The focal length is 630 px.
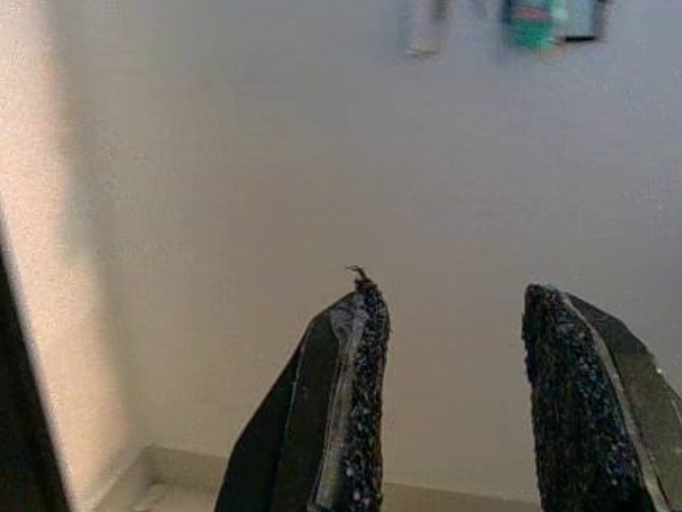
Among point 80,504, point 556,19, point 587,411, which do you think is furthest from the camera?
point 80,504

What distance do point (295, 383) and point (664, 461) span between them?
0.148 feet

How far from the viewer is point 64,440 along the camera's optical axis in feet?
3.493

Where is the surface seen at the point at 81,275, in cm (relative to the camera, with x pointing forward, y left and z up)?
(104.7, 41.3, -3.1)

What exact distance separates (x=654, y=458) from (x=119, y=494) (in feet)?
4.094

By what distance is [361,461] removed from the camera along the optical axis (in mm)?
74

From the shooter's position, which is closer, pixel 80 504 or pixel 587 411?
pixel 587 411

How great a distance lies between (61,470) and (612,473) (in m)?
1.135

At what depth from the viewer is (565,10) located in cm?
71.3

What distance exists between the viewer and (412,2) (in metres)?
0.758

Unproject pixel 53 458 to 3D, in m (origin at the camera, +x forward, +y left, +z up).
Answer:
(1.030, 0.445, -0.315)

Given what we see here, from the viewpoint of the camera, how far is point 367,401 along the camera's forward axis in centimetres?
8.2

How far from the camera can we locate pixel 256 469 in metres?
0.074

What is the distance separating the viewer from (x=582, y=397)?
0.079m

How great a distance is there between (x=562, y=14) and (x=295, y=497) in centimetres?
76.6

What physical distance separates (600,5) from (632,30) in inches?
1.94

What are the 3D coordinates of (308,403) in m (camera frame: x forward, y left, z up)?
(0.080, 0.004, -0.018)

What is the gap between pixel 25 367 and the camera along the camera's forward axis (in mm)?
968

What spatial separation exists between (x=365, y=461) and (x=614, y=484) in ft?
0.092

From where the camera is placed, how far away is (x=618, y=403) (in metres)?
0.075

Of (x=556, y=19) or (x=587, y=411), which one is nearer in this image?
(x=587, y=411)

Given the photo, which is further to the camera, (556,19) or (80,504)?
(80,504)

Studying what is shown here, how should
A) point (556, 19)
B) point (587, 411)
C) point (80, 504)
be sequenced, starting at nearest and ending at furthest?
point (587, 411), point (556, 19), point (80, 504)
